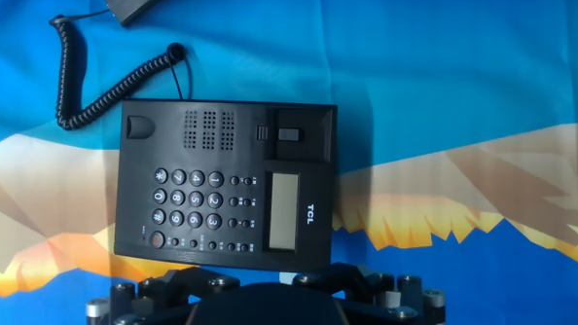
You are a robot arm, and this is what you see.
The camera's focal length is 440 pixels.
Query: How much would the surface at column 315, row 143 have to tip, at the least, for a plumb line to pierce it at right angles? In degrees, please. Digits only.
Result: 5
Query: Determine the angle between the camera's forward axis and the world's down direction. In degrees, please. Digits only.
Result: 4
